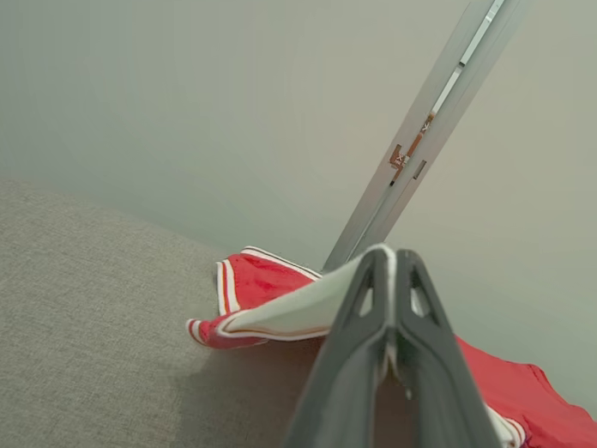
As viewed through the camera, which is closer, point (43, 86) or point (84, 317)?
point (84, 317)

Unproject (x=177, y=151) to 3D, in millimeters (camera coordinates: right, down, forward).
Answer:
(-183, -112, 698)

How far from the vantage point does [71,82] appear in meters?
0.672

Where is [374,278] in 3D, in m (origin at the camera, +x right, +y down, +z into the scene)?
(0.017, 0.012, 0.090)

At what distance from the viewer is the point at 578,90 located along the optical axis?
0.607 metres

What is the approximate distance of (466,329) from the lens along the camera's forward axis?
781 mm

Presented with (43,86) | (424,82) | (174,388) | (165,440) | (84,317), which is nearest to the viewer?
(165,440)

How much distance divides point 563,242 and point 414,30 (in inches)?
18.08

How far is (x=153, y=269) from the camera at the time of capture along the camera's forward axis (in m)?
0.358

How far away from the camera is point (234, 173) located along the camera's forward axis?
2.308ft

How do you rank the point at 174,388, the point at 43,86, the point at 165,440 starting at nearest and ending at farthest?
the point at 165,440
the point at 174,388
the point at 43,86

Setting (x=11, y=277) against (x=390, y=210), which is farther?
(x=390, y=210)

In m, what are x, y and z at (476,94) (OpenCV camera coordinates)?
(0.277, -0.204, 0.624)

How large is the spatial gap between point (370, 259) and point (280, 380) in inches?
8.88

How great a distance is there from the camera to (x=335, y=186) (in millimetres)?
697

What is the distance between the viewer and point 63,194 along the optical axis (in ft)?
1.376

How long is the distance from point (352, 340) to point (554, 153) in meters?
0.721

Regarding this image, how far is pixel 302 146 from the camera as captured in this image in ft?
2.221

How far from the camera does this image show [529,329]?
0.772 metres

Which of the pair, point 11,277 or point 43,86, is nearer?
point 11,277

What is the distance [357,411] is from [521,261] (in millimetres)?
771

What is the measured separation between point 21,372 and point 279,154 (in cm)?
50.0

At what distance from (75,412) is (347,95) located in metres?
0.542
